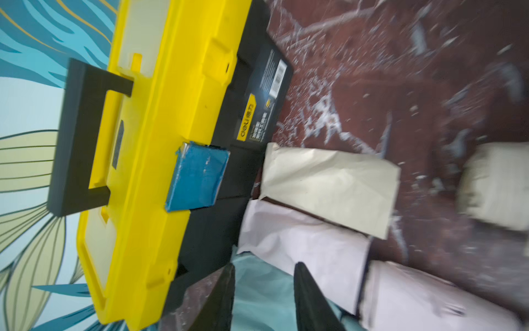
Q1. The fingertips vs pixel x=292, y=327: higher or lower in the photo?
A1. higher

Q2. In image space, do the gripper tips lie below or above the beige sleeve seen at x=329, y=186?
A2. below

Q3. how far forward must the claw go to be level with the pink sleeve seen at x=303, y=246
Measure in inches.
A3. 3.9

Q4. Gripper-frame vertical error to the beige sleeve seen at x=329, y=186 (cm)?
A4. down: 3.4

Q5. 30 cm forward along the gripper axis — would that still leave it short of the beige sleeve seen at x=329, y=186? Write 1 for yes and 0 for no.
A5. 0

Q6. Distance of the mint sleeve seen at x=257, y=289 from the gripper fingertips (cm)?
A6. 20.1

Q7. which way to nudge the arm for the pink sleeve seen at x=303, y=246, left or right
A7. right

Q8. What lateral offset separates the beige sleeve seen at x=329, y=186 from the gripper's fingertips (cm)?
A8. right: 7.9

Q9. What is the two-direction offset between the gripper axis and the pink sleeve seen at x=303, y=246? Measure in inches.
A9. right: 1.9, down: 3.9

